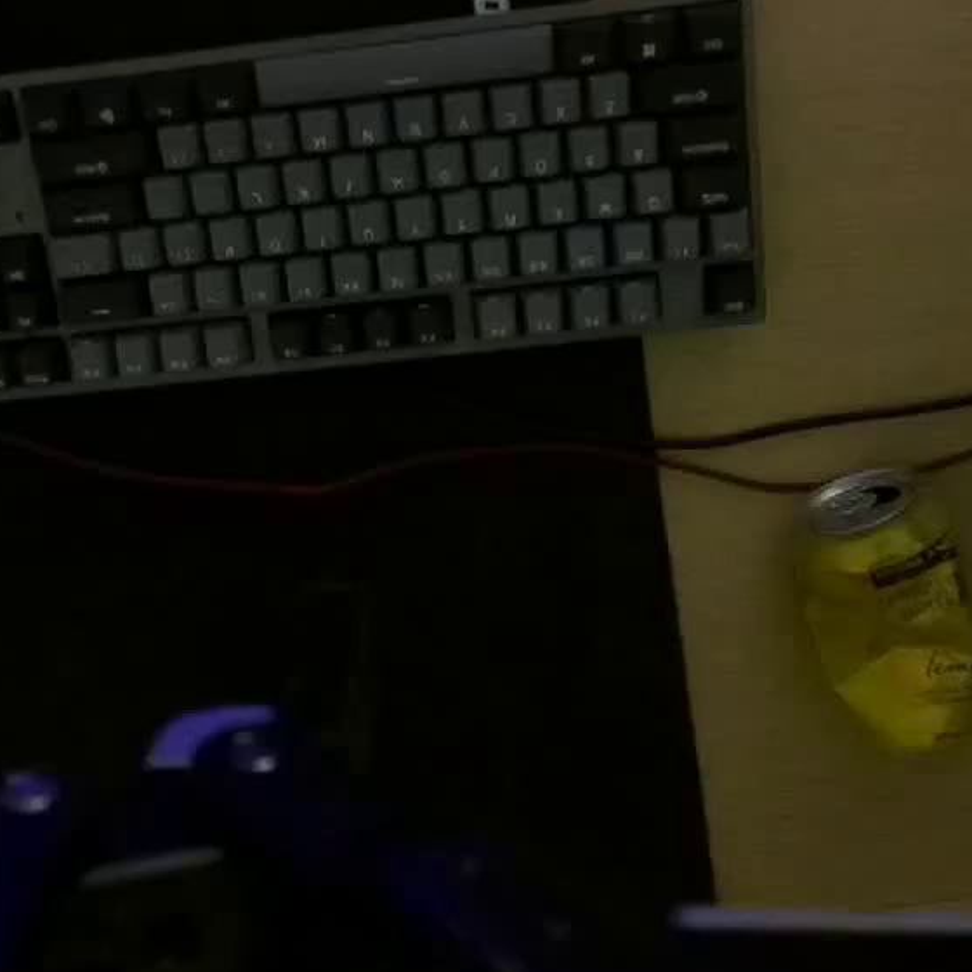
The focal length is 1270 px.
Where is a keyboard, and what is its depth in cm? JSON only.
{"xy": [349, 207], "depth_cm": 53.1}
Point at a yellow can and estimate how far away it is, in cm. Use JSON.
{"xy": [896, 630], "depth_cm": 54.8}
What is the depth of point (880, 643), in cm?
55.4
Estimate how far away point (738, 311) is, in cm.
52.6
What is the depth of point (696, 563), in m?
0.596
